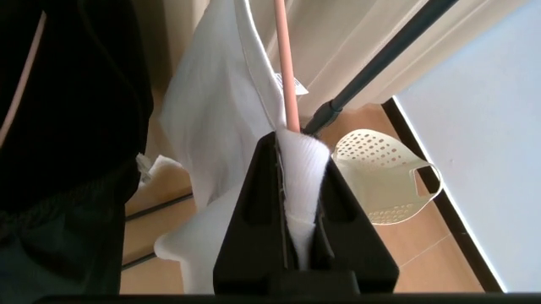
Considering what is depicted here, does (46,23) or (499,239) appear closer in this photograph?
(46,23)

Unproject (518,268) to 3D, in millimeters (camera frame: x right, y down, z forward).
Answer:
(1087, 507, 1170)

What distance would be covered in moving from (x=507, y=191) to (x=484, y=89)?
0.432m

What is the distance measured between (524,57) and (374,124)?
668 mm

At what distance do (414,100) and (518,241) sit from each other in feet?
2.461

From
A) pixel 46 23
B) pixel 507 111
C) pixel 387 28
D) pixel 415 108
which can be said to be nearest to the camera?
pixel 46 23

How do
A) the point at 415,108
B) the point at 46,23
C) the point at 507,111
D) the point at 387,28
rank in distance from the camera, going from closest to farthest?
1. the point at 46,23
2. the point at 387,28
3. the point at 507,111
4. the point at 415,108

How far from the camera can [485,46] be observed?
3.377 ft

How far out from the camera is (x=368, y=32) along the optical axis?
2.172 ft

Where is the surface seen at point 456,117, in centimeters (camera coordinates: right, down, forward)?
(84.8, -15.5, 121.3)

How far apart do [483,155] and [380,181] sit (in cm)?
43.7

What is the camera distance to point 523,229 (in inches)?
43.65

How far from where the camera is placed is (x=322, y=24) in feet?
1.906

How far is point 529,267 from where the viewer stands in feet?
3.716

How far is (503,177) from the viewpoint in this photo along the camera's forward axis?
1.118 meters

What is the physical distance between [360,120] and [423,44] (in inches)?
22.73

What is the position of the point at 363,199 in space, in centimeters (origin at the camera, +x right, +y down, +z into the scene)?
(45.0, 22.2, 127.7)

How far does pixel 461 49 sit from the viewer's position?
3.648 feet

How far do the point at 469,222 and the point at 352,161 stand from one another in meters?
0.631

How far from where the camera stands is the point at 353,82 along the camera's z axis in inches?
13.98

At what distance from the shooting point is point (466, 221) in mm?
1312

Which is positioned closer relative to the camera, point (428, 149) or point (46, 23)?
point (46, 23)

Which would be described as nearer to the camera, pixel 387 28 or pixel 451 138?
pixel 387 28
